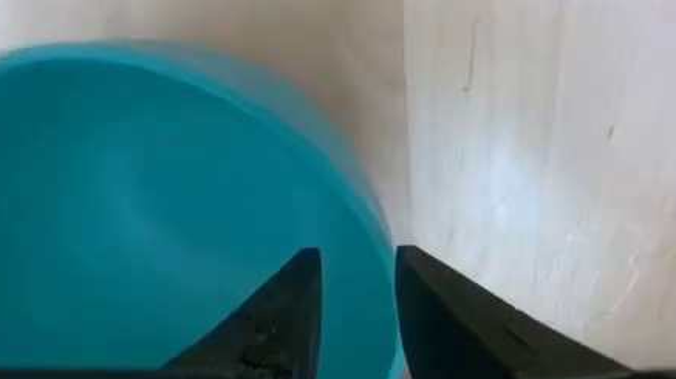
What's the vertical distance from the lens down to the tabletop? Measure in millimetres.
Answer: 166 mm
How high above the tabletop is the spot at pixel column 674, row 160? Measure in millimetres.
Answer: 0 mm
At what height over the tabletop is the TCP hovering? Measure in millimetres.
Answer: 79 mm
